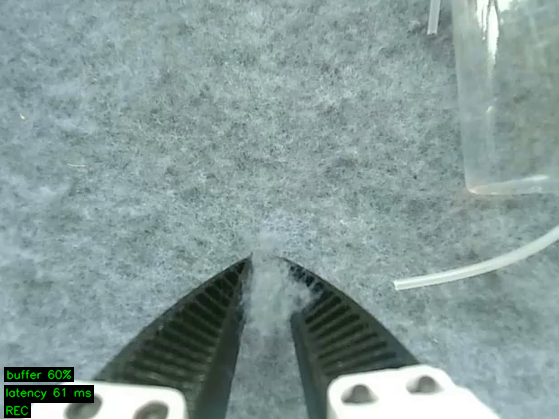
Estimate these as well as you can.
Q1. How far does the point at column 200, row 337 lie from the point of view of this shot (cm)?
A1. 9.6 centimetres

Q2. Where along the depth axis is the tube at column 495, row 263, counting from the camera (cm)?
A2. 13.1 centimetres

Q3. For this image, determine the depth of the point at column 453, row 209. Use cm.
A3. 13.2 centimetres

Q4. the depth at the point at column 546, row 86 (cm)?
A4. 13.4 centimetres

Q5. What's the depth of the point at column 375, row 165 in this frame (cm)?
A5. 13.4 centimetres

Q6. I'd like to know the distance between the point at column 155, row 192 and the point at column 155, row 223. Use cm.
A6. 1.0 centimetres

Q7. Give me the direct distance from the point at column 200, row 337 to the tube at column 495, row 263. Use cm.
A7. 9.5 centimetres

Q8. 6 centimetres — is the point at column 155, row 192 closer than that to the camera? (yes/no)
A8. no

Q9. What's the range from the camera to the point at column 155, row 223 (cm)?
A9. 13.6 centimetres

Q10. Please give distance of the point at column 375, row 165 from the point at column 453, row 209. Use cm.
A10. 2.9 centimetres

